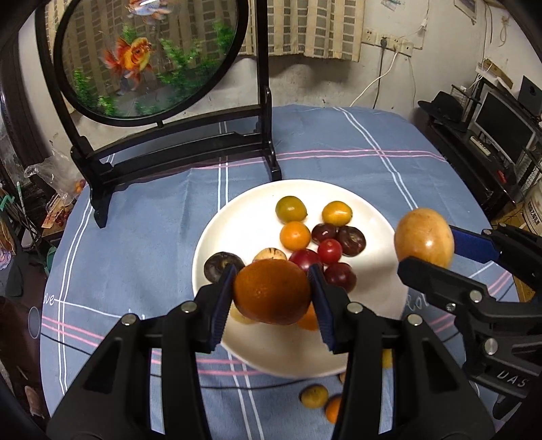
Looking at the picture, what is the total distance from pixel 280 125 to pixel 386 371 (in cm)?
48.4

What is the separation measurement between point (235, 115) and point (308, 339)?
324 mm

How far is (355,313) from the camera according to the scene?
0.235 feet

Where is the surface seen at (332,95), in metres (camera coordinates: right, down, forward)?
(0.315, -0.604, 0.900)

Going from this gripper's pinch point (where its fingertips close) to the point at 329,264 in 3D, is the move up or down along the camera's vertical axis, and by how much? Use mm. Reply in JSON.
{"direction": "down", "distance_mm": 22}

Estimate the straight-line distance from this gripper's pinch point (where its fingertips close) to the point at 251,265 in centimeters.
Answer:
2.7

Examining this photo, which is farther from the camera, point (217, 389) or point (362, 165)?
point (362, 165)

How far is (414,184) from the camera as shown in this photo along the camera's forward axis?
318 mm

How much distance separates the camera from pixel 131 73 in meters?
0.193

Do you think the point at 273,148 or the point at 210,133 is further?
the point at 210,133

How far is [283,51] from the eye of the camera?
0.646 metres

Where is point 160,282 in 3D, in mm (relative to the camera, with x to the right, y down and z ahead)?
(-144, 89, 235)

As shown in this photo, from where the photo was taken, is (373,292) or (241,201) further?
(241,201)

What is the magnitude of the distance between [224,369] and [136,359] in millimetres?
174

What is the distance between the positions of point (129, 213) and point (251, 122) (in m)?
0.332

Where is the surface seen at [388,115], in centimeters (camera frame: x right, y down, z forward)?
(34.0, -28.7, 48.2)

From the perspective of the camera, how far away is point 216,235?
0.841ft

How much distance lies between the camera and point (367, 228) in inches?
10.45

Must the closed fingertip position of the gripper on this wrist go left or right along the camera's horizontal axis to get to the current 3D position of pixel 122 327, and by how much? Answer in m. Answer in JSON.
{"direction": "left", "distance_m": 0.058}

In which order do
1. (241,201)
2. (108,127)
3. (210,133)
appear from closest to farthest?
(241,201)
(210,133)
(108,127)

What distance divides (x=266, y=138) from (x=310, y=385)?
14.13 inches

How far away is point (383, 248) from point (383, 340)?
0.209 m

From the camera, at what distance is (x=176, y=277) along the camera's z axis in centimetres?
24.0

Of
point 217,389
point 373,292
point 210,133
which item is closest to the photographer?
point 217,389

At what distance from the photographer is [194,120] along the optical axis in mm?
286

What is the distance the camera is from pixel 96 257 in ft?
0.817

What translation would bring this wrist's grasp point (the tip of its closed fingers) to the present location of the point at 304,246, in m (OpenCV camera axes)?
(0.040, 0.003, 0.111)
